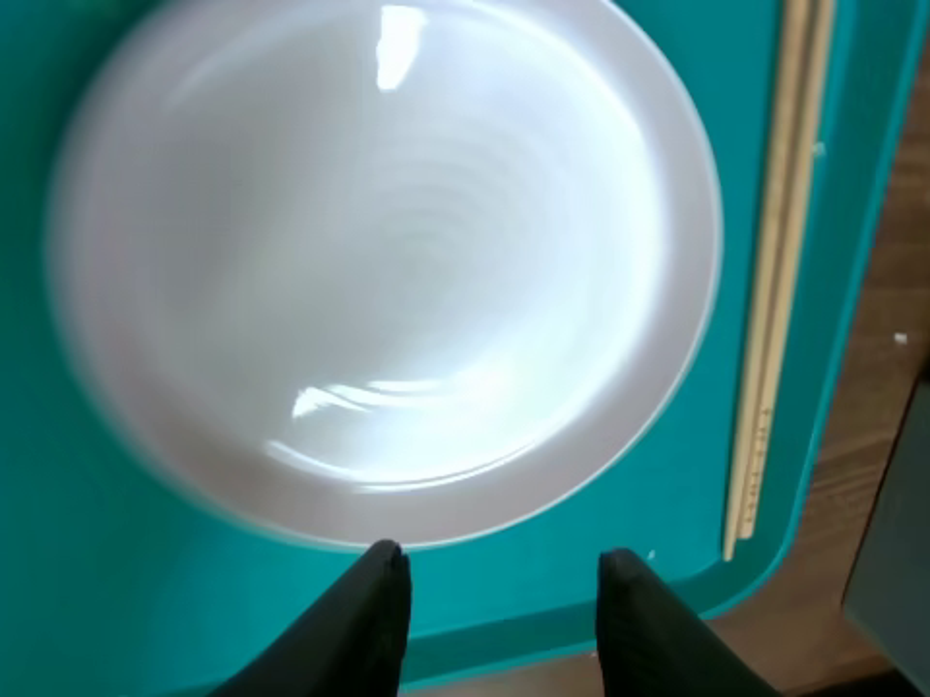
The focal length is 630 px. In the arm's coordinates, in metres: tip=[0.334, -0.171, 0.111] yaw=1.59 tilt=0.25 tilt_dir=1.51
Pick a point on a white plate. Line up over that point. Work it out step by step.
White plate: pixel (390, 219)
Where the gripper would land: (410, 295)
Offset right in the picture: about -0.005 m
Offset up in the picture: about 0.024 m
Picture right, in the arm's axes = (cos(yaw), sin(yaw)) = (cos(1.59), sin(1.59)) = (-0.019, 1.000)
Picture up, in the arm's axes = (-sin(yaw), cos(yaw)) = (-1.000, -0.019)
Move = offset right * picture right + offset up * picture up = -0.005 * (-0.019, 1.000) + 0.024 * (-1.000, -0.019) = (-0.024, -0.005) m
Target = tip + move = (0.334, -0.171) + (-0.024, -0.005) = (0.310, -0.176) m
Distance to move = sqrt((-0.024)^2 + (-0.005)^2) = 0.025 m
Lined up to begin with (within 0.02 m)? 0.025 >= 0.02, so no
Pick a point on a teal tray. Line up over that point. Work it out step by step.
Teal tray: pixel (74, 587)
Where the gripper would land: (410, 295)
Offset right in the picture: about -0.122 m
Offset up in the picture: about -0.100 m
Picture right, in the arm's axes = (cos(yaw), sin(yaw)) = (cos(1.59), sin(1.59)) = (-0.019, 1.000)
Picture up, in the arm's axes = (-sin(yaw), cos(yaw)) = (-1.000, -0.019)
Move = offset right * picture right + offset up * picture up = -0.122 * (-0.019, 1.000) + (-0.100) * (-1.000, -0.019) = (0.102, -0.120) m
Target = tip + move = (0.334, -0.171) + (0.102, -0.120) = (0.436, -0.291) m
Distance to move = sqrt(0.102^2 + (-0.120)^2) = 0.157 m
Lined up to begin with (within 0.02 m)? 0.157 >= 0.02, so no
